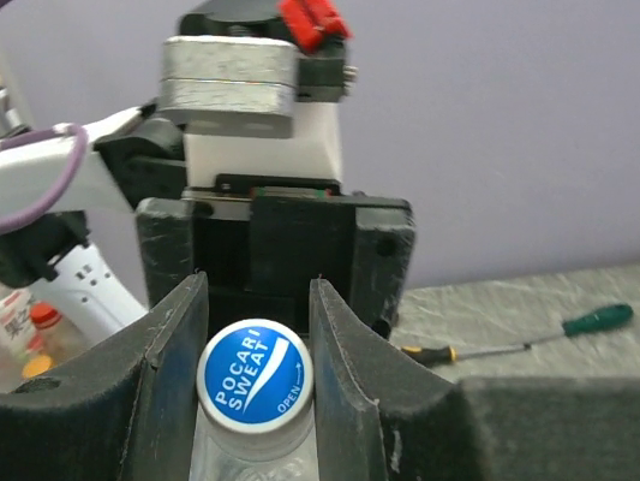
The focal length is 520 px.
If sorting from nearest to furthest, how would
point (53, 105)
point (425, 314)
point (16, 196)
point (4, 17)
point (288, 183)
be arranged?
point (288, 183) → point (16, 196) → point (4, 17) → point (53, 105) → point (425, 314)

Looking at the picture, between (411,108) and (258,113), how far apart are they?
1.806 feet

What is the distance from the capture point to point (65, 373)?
7.8 cm

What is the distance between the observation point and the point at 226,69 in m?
0.153

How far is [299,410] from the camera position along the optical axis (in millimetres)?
121

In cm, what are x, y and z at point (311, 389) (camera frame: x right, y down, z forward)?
(-0.2, 3.5, 12.4)

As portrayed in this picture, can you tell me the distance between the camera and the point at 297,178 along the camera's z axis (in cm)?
20.3

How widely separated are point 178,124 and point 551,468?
155mm

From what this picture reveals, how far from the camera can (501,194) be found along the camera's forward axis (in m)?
0.748

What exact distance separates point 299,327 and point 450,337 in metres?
0.556

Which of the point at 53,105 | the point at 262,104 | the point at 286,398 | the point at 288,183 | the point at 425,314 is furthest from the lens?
the point at 425,314

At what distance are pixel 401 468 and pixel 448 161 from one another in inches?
27.44

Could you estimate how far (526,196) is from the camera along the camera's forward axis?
2.461 feet

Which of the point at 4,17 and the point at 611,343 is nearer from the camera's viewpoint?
the point at 4,17

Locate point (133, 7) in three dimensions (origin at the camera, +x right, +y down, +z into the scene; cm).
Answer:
(-22.6, -28.1, 60.4)

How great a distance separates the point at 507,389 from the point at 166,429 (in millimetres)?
78

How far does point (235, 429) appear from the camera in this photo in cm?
11.7

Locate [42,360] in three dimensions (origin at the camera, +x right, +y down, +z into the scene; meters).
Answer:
(-0.365, 0.157, 0.660)

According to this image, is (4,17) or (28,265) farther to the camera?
(4,17)

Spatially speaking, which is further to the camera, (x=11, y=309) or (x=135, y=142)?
(x=11, y=309)

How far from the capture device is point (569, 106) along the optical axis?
26.46 inches

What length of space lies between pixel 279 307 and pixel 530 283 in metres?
0.662

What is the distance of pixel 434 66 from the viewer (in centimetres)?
64.1
